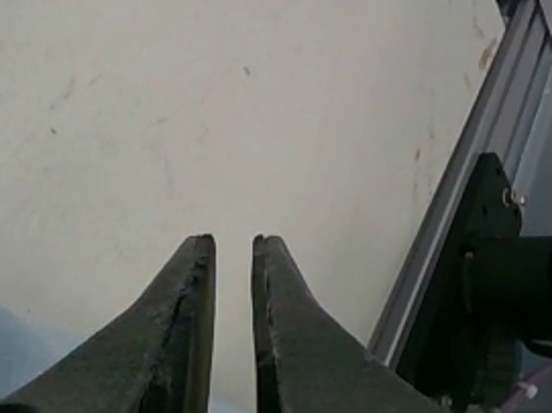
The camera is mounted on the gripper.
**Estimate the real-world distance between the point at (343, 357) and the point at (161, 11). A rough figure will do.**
About 25 centimetres apart.

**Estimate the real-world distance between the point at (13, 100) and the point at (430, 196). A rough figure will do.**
About 30 centimetres apart.

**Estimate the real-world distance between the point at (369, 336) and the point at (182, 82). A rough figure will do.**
About 18 centimetres apart.

